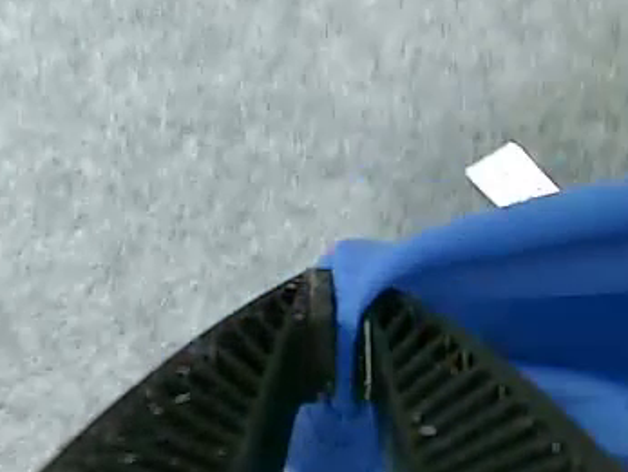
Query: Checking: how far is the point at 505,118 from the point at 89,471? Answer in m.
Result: My estimate is 0.217 meters.
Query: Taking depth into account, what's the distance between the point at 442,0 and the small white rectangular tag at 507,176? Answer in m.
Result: It comes to 0.067 meters.
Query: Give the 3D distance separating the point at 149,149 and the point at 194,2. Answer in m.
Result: approx 0.055 meters
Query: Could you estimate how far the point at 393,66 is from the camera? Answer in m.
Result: It's 0.283 meters away.
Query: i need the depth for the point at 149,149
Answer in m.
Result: It's roughly 0.279 meters from the lens.
